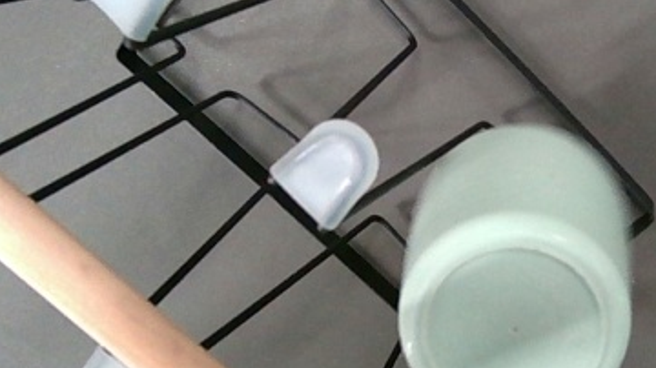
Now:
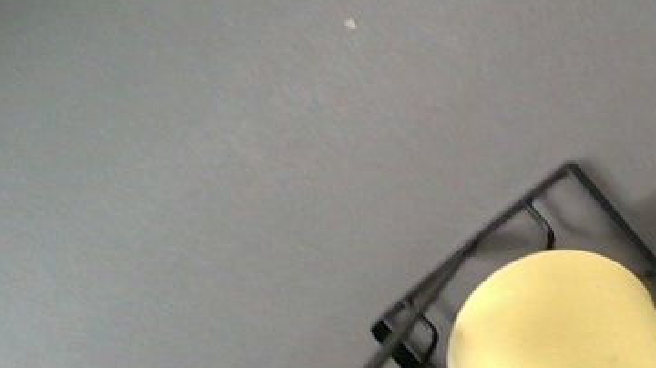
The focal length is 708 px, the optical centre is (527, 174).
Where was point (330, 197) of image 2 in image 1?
out of view
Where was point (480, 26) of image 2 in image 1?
out of view
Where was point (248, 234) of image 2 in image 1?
out of view
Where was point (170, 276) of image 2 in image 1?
out of view
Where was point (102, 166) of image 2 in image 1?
out of view
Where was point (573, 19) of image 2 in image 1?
out of view
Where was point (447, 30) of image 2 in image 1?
out of view
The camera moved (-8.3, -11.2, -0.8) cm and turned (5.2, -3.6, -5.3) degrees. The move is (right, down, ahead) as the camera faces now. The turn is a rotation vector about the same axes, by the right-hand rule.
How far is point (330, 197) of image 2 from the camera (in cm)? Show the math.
Match in image 1: out of view, so can't triangulate
Depth by eye ≈ 33.8 cm
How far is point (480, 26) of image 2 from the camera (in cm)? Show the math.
Match in image 1: out of view, so can't triangulate
Depth by eye ≈ 30.2 cm
